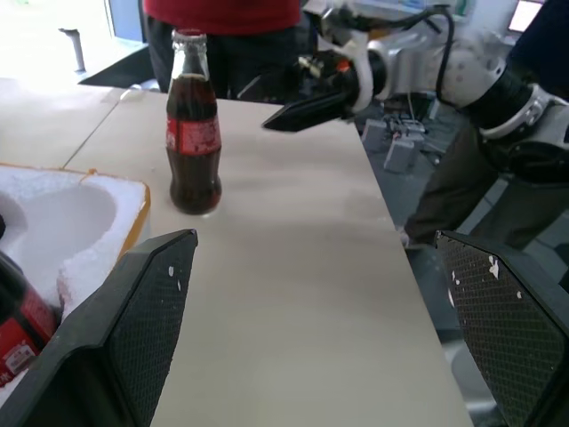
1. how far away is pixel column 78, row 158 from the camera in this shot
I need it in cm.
45.0 cm
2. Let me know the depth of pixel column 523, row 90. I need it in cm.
32.6 cm
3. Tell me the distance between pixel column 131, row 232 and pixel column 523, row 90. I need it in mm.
362 mm
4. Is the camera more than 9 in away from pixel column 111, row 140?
Yes
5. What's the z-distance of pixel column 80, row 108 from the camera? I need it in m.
0.562 m
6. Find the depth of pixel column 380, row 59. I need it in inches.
12.7 in
